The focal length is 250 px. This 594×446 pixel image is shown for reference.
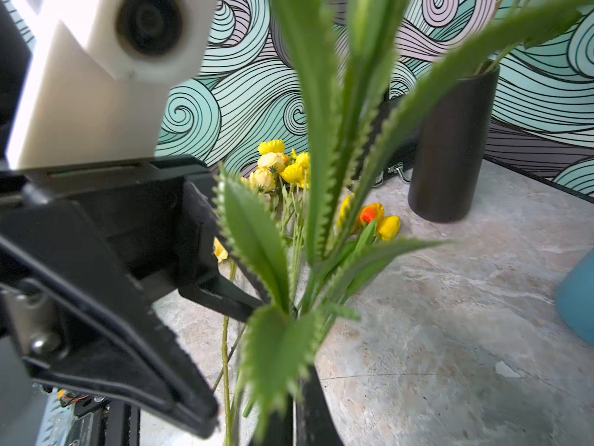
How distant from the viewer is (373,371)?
300 millimetres

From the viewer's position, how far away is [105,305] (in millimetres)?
68

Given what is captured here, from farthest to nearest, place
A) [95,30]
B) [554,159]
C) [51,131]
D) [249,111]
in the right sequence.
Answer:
[249,111], [554,159], [51,131], [95,30]

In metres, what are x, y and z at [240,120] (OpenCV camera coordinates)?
(-0.139, -0.234, 0.608)

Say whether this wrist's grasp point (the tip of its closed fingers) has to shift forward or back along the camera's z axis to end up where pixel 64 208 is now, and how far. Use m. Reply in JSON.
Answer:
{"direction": "back", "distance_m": 0.021}

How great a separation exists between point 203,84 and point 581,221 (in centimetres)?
71.2

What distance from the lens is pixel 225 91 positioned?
56.4 centimetres

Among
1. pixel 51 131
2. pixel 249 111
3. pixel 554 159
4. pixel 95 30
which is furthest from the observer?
pixel 249 111

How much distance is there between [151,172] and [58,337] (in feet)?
0.213

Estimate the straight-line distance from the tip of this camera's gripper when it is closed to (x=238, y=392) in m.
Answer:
0.250

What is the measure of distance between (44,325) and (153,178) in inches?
2.36

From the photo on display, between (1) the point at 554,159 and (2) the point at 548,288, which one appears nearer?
(2) the point at 548,288

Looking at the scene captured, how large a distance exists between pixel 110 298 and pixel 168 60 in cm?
6.9

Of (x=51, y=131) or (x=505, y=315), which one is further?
(x=505, y=315)

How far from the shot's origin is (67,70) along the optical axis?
7.3cm

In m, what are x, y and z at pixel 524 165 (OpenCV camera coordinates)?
(0.443, -0.106, 0.501)

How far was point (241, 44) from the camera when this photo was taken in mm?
533

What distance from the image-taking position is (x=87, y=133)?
0.294 ft

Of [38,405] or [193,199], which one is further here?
[38,405]

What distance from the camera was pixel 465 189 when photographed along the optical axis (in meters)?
0.391

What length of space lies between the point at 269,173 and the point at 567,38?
510mm

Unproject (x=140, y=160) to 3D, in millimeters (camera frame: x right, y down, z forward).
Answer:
(-70, -26, 110)

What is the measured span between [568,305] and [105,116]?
0.442 m

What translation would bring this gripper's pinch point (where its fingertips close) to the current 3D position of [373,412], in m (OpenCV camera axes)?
(0.084, 0.140, 0.178)

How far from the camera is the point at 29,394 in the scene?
34.4cm

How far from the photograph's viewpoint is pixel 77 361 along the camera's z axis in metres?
0.085

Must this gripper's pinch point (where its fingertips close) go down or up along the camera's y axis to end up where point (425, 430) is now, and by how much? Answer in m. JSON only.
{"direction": "down", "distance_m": 0.145}
